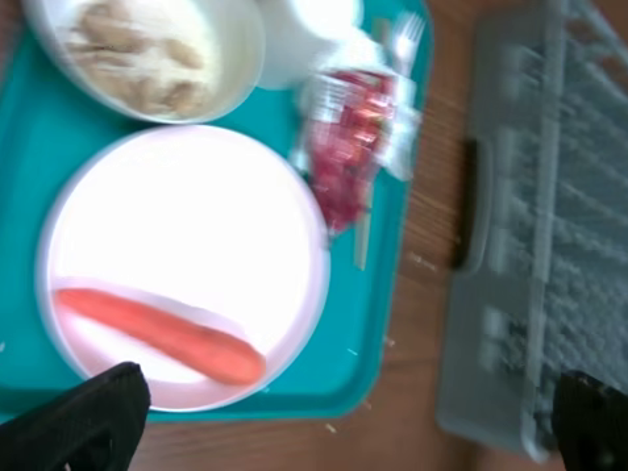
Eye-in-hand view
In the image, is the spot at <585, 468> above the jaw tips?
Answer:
no
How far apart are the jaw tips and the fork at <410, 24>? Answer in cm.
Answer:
about 41.3 centimetres
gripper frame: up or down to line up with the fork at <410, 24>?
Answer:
up
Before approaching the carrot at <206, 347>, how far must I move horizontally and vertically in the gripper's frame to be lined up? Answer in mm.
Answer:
left 90 millimetres; down 107 millimetres
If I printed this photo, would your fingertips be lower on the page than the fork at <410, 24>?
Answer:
yes
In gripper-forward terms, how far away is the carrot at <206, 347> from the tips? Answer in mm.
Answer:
about 136 millimetres
